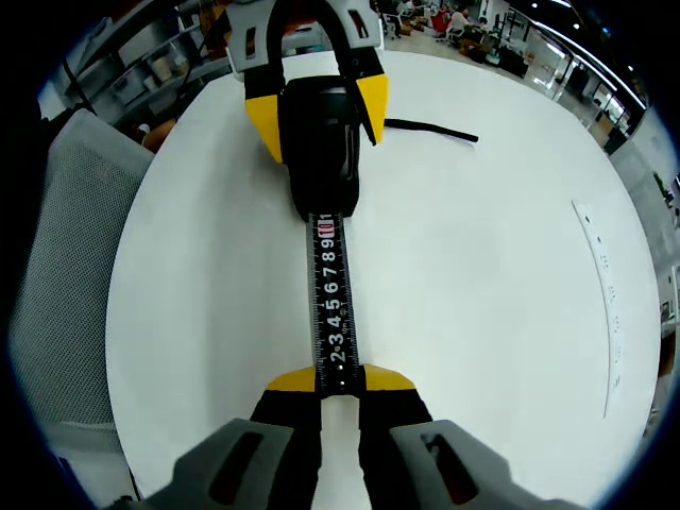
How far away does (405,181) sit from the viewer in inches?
6.76

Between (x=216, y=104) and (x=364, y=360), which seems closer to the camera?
(x=364, y=360)

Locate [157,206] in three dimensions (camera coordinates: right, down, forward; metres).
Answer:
(-0.205, -0.062, 0.179)

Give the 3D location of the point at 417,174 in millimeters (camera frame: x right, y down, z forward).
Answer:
(63, -75, 174)

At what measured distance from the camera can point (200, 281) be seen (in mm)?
146

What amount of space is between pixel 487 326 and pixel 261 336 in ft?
0.497

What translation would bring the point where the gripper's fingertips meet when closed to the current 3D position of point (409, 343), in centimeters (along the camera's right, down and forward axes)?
(3.6, -1.2, 0.2)

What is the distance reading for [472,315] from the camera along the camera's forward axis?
5.17 inches

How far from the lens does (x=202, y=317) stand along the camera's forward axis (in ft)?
0.447

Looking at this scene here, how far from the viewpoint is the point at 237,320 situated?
136 mm

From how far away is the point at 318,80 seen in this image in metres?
0.101

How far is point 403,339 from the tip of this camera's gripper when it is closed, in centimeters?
3.6

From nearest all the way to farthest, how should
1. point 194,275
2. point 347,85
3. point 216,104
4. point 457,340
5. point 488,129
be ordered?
point 347,85 → point 457,340 → point 194,275 → point 488,129 → point 216,104

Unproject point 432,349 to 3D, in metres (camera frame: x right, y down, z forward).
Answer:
(0.056, 0.054, 0.125)

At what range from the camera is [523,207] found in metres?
0.162

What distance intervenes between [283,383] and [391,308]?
8.0cm

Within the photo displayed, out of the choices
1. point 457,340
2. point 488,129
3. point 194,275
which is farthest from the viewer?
point 488,129

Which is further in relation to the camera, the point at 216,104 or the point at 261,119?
the point at 216,104

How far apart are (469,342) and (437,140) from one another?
0.192 metres

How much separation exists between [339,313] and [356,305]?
17 mm

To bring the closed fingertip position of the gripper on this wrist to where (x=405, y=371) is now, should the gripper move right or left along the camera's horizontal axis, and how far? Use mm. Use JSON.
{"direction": "right", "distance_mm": 33}

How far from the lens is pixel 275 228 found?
0.522 feet

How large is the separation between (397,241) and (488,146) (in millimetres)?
181

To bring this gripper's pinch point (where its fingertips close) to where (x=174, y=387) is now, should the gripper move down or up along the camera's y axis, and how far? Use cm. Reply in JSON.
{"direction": "down", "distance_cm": 3.5}

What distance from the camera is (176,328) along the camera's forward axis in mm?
133

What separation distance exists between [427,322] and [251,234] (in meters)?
0.139

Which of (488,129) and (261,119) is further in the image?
(488,129)
